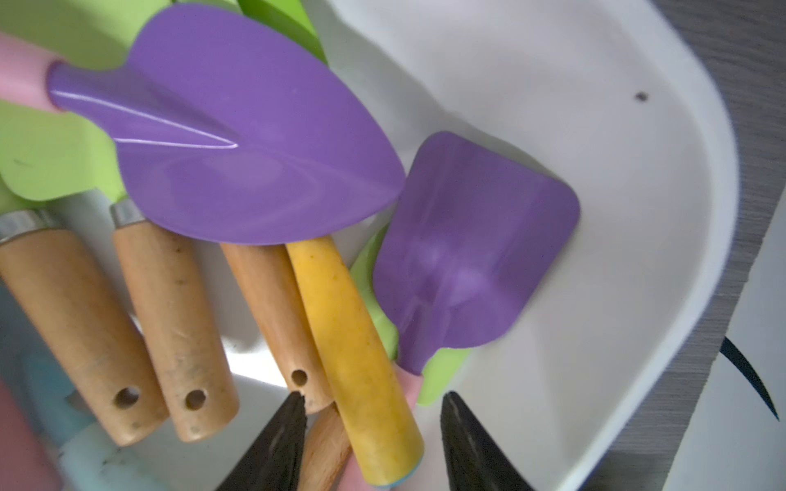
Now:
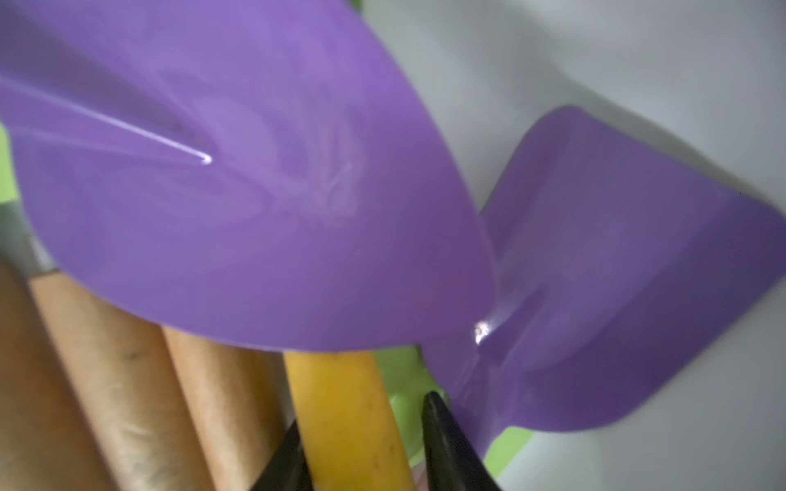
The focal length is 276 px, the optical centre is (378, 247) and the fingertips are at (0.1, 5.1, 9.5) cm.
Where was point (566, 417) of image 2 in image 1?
[479, 334]
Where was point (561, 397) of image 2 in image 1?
[474, 322]
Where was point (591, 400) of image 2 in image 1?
[491, 325]
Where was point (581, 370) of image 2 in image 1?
[485, 306]
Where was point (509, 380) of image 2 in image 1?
[439, 314]
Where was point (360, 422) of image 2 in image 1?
[355, 317]
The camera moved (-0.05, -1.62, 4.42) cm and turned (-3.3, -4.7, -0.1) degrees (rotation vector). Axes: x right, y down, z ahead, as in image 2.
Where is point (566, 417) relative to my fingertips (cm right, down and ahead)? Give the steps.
Match in image 1: (479, 334)
Lens distortion: small
Corrected for the turn = (479, 334) rotated by (3.3, 4.7, 0.1) degrees = (503, 320)
Disparity in y = 320 - 417 = -97 px
Pixels from centre = 320 - 247 = 73 px
Depth = (focal length * move down - pixels from centre * move ahead) / disparity = (276 * (-1.62) - 73 * 4.42) / (-97) = (-447.12 - 322.66) / (-97) = -769.78 / (-97) = 7.9 cm
Right of the camera ≈ 5.4 cm
Down from the camera ≈ 4.6 cm
Offset = (right, down, depth) - fingertips = (5.4, 4.6, 7.9) - (0.1, 5.1, 9.5) = (5.3, -0.5, -1.6) cm
If I closed now, would that point be between the fingertips? no
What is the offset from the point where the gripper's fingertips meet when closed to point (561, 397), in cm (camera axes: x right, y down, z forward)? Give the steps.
Match in image 1: (474, 322)
Lens distortion: small
Corrected for the turn = (474, 322) rotated by (3.3, 4.7, 0.1) degrees = (498, 307)
Disparity in y = 307 - 397 = -90 px
Pixels from centre = 307 - 247 = 60 px
Depth = (focal length * move down - pixels from centre * move ahead) / disparity = (276 * (-1.62) - 60 * 4.42) / (-90) = (-447.12 - 265.2) / (-90) = -712.32 / (-90) = 7.9 cm
Right of the camera ≈ 5.3 cm
Down from the camera ≈ 4.1 cm
Offset = (right, down, depth) - fingertips = (5.3, 4.1, 7.9) - (0.1, 5.1, 9.5) = (5.2, -1.0, -1.6) cm
If I closed now, would that point be between the fingertips? no
